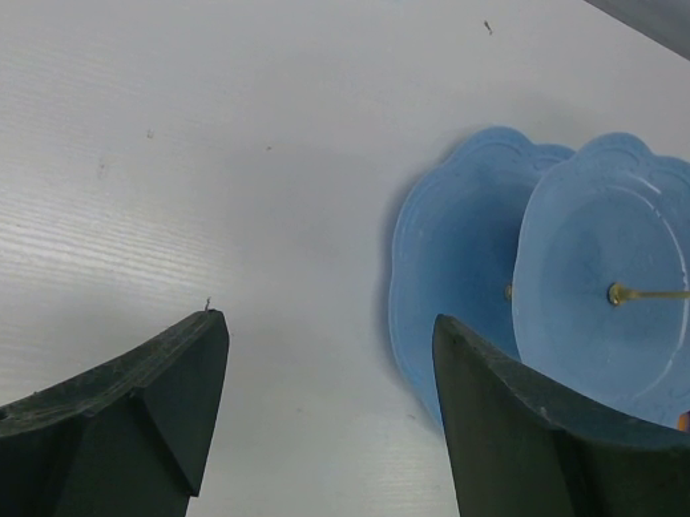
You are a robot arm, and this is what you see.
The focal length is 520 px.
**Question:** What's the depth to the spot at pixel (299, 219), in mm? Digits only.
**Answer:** 358

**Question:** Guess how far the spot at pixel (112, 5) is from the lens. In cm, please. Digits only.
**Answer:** 31.2

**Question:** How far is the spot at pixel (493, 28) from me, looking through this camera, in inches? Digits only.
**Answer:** 17.3

